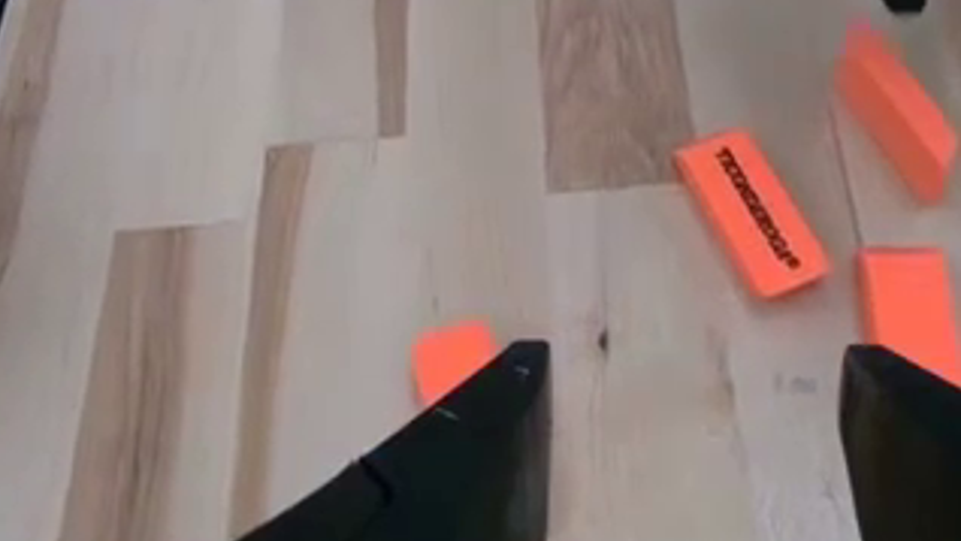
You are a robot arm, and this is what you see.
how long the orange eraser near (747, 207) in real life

About 51 millimeters

